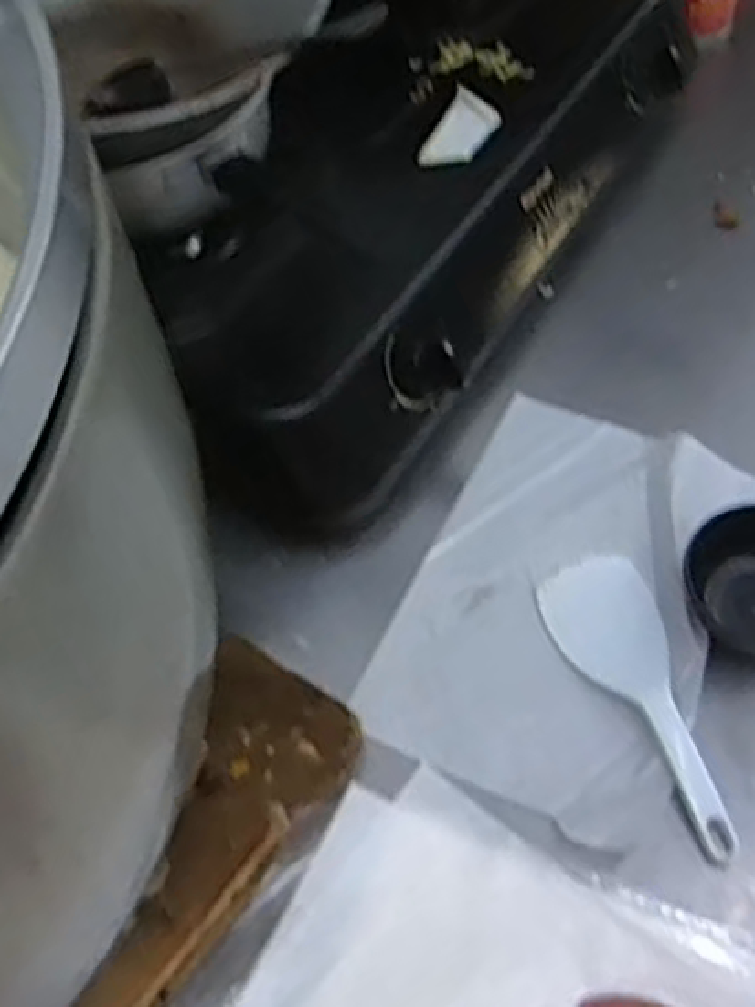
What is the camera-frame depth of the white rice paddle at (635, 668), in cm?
59.4
